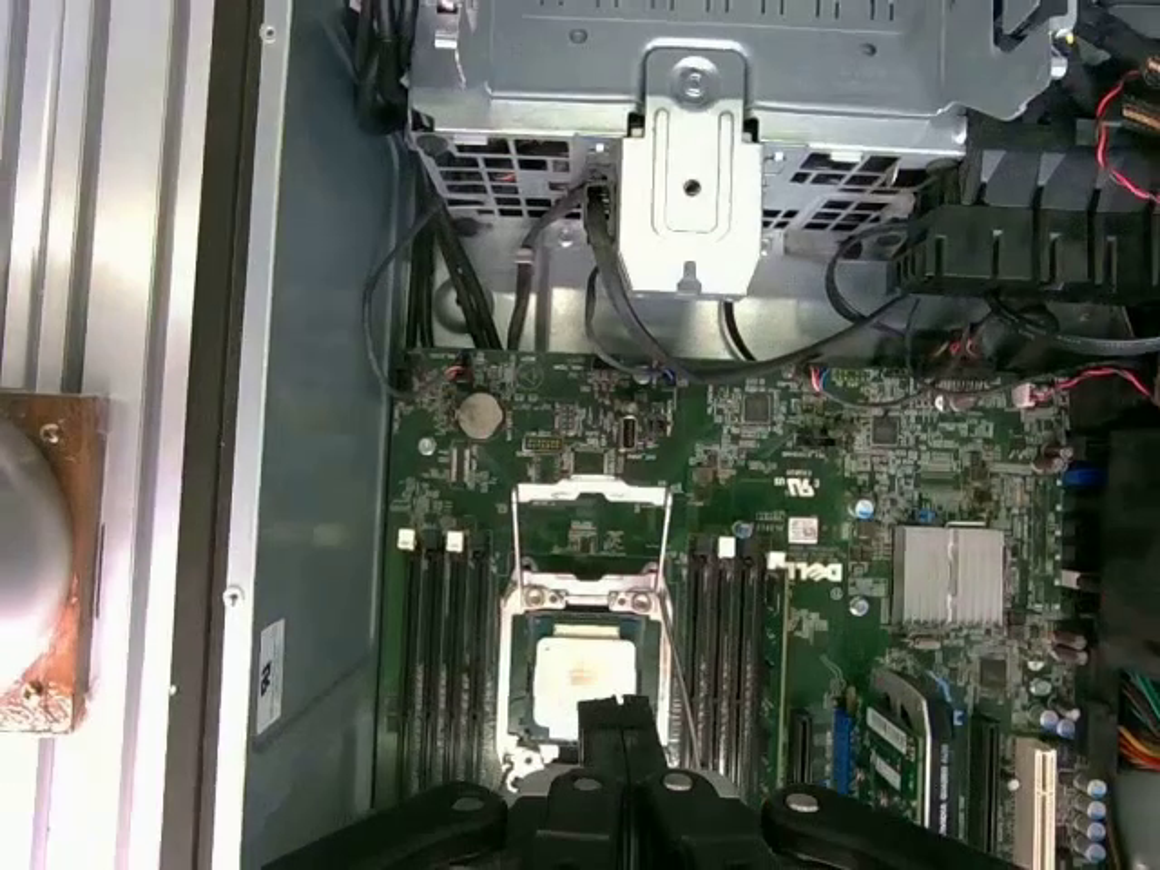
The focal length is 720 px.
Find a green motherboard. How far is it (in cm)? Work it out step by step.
Pixel: (852, 562)
Opposite edges: (384, 571), (1054, 628)
Size in pixels = √((1054 - 384)² + (628 - 571)²) = 672 px
Actual size ≈ 29.9 cm
Depth = focal length · actual size / size in pixels = 720 · 29.9 / 672 = 32.0 cm
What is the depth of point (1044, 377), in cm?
31.1
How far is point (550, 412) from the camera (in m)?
0.322
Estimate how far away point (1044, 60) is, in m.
0.191
